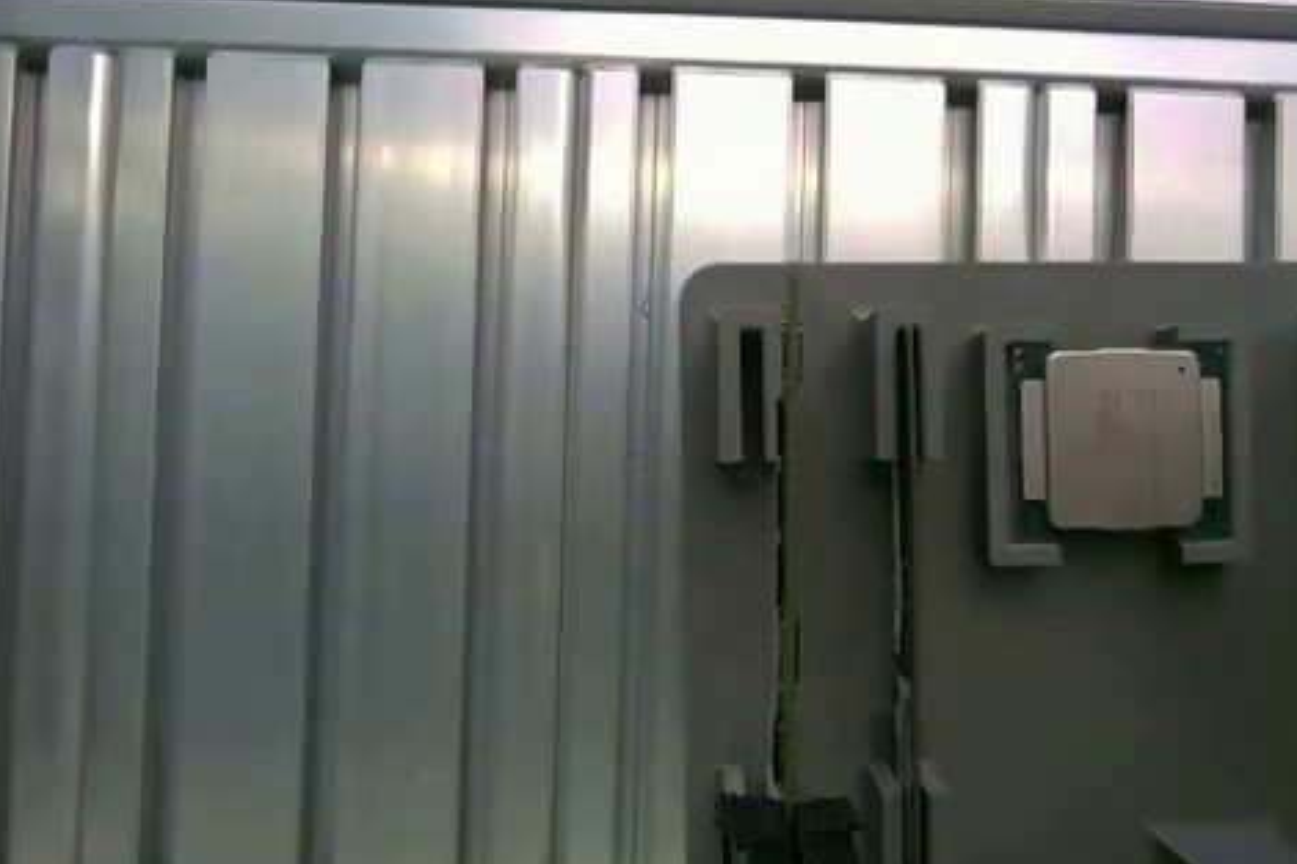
Is the width of the square silver processor chip @ (1127, 437) larger than 0.09 m? Answer yes or no. No
Right or left: which way would the square silver processor chip @ (1127, 437) need to move to be horizontally centred in the frame? Left
